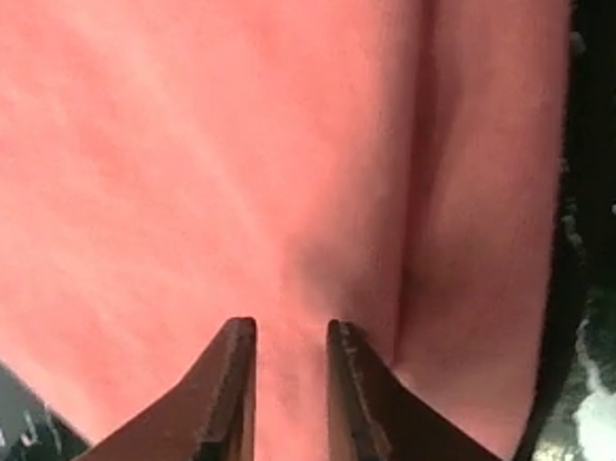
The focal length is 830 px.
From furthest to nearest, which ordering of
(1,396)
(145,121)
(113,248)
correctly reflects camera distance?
(1,396)
(113,248)
(145,121)

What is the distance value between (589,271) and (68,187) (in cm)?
12.5

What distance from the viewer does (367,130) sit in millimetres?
130

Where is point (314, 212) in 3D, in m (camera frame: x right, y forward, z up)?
(0.001, 0.145, 0.003)

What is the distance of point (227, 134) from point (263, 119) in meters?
0.011

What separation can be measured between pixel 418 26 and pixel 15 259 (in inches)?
5.91

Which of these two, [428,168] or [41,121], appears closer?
[428,168]

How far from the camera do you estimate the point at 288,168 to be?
14.6 centimetres

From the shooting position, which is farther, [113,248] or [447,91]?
[113,248]

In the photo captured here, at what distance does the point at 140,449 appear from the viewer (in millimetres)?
87

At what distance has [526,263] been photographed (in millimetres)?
132

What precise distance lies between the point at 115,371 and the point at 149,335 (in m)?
0.023

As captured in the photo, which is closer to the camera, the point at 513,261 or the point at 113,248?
the point at 513,261

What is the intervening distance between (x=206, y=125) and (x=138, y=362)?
0.236 ft

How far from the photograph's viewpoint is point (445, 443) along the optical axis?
89 millimetres

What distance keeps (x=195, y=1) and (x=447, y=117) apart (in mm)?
53

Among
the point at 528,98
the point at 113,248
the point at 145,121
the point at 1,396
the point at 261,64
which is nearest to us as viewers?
the point at 528,98

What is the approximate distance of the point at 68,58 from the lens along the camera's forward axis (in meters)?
0.184

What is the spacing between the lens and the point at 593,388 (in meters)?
0.138

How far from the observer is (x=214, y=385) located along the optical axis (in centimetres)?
10.8

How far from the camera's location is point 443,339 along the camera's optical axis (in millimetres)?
144

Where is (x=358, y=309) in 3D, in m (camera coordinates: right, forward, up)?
(0.009, 0.143, -0.014)

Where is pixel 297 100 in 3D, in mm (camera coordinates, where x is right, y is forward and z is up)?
(-2, 140, 22)
